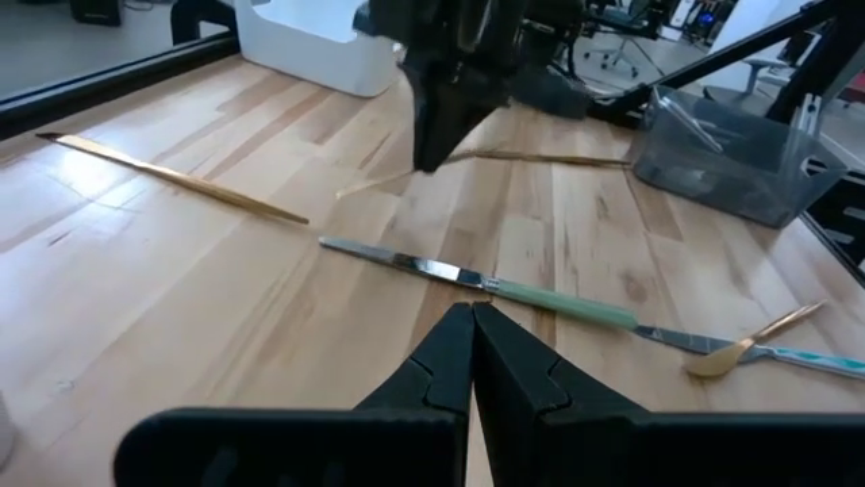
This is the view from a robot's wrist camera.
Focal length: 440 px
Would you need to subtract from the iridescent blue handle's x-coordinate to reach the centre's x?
yes
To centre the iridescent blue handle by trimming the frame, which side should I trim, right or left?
left
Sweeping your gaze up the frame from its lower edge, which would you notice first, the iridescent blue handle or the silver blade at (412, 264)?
the iridescent blue handle
